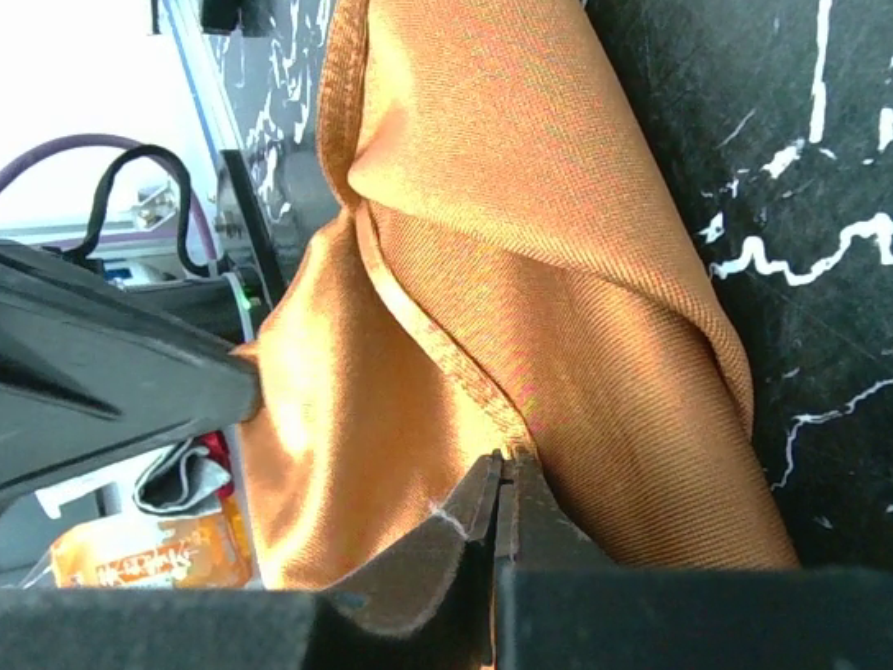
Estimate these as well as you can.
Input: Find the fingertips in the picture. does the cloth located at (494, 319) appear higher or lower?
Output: Higher.
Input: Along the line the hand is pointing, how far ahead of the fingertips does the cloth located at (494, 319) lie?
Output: Approximately 0.9 centimeters.
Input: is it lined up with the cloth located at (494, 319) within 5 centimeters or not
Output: Yep.
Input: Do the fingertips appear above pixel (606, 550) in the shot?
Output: Yep.
